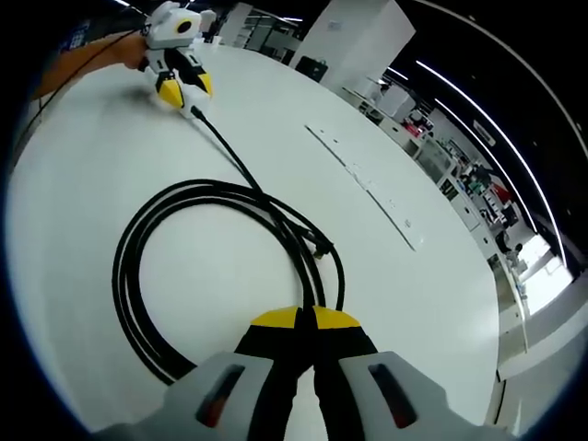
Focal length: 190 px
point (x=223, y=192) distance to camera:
6.3 inches
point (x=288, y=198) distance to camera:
7.8 inches
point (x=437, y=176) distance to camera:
57.1 inches
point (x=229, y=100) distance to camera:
11.7 inches
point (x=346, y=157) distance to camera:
13.2 inches
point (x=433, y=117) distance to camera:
187.7 inches
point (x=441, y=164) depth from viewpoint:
54.8 inches
